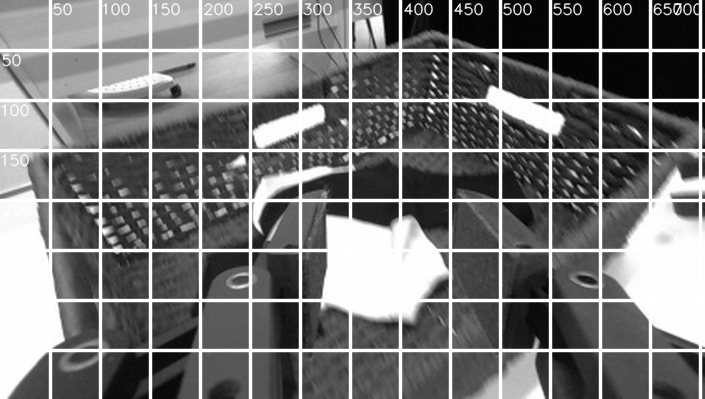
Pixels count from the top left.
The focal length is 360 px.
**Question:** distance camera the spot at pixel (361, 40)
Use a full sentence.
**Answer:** The camera is separated from the spot at pixel (361, 40) by 181.6 cm.

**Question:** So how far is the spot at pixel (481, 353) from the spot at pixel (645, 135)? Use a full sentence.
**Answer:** The 3D distance between the spot at pixel (481, 353) and the spot at pixel (645, 135) comes to 22.9 cm.

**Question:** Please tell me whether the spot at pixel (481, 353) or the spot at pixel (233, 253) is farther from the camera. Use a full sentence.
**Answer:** Of the spot at pixel (481, 353) and the spot at pixel (233, 253), the more remote from the camera is the spot at pixel (233, 253).

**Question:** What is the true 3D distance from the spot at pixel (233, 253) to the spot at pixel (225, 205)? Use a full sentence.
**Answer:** The spot at pixel (233, 253) and the spot at pixel (225, 205) sit about 6.2 cm from each other.

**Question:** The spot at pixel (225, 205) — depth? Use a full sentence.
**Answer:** The distance from the camera to the spot at pixel (225, 205) is 34.8 cm.

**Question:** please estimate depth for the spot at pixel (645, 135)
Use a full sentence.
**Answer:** The spot at pixel (645, 135) is at a depth of 27.6 cm.

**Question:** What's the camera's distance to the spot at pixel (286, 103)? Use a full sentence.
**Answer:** In this image, the depth of the spot at pixel (286, 103) is roughly 33.3 cm.

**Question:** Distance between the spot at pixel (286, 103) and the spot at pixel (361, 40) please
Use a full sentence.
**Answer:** distance from the spot at pixel (286, 103) to the spot at pixel (361, 40) is roughly 164.9 cm

